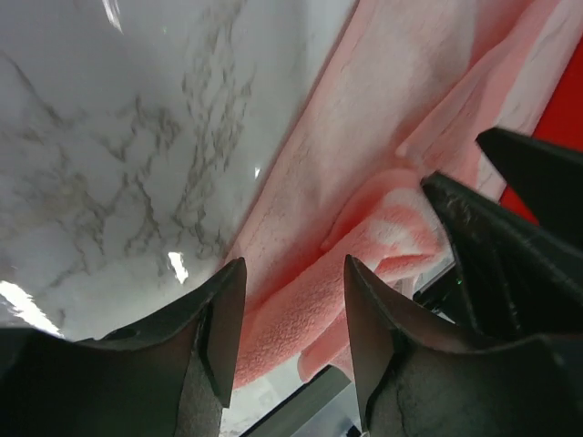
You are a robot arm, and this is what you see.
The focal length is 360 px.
gap between jaw tips and the pink towel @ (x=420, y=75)? (in inches) Round it.
approximately 4 inches
